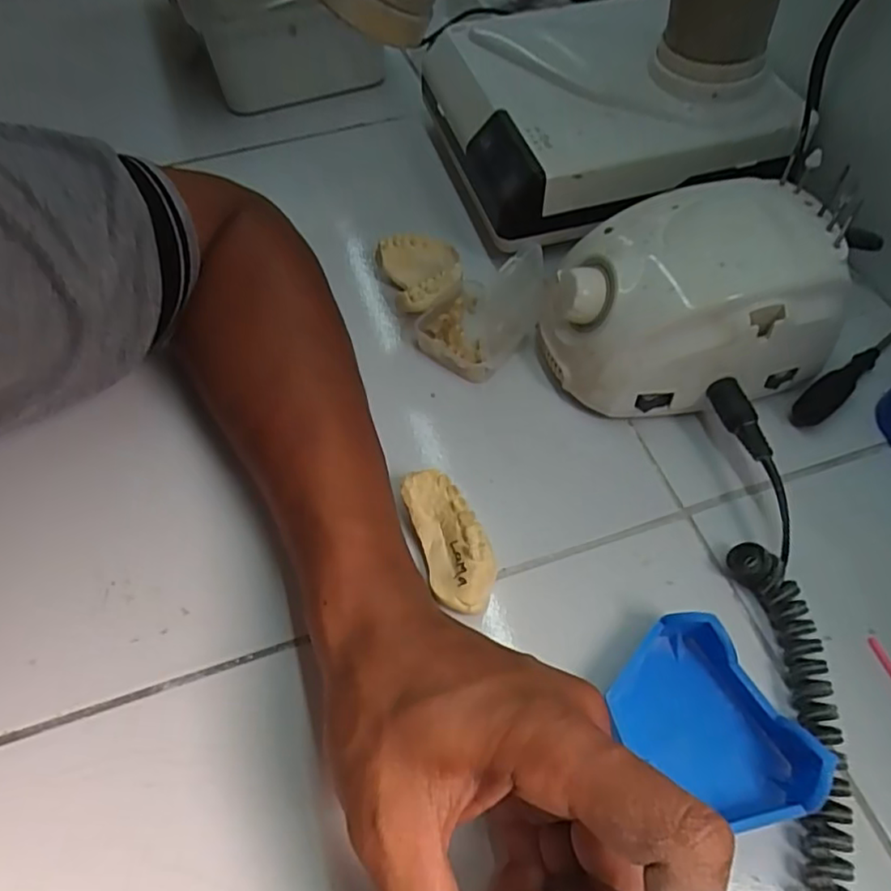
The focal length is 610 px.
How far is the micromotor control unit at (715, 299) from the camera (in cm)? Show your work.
Opposite edges: (538, 330), (849, 268)
True span ≈ 17.2 cm
Span in the image = √((849 - 538)² + (330 - 268)²) = 317 px
Depth = focal length × true span / span in the image = 610 × 17.2 / 317 = 33.1 cm
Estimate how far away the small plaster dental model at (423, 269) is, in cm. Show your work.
Opposite edges: (377, 269), (461, 269)
True span ≈ 5.2 cm
Span in the image = 461 - 377 = 84 px
Depth = focal length × true span / span in the image = 610 × 5.2 / 84 = 37.8 cm
